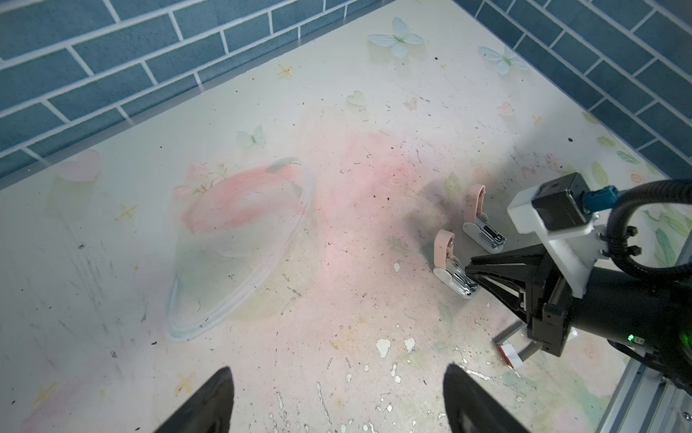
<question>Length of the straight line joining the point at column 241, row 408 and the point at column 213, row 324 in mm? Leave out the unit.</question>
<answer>92</answer>
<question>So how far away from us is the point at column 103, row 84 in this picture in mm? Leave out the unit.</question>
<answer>336</answer>
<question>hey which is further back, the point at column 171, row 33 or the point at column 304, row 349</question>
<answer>point at column 171, row 33</answer>
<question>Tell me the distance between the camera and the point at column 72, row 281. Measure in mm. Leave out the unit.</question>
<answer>286</answer>
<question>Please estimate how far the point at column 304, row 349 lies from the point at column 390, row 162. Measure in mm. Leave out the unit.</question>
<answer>294</answer>
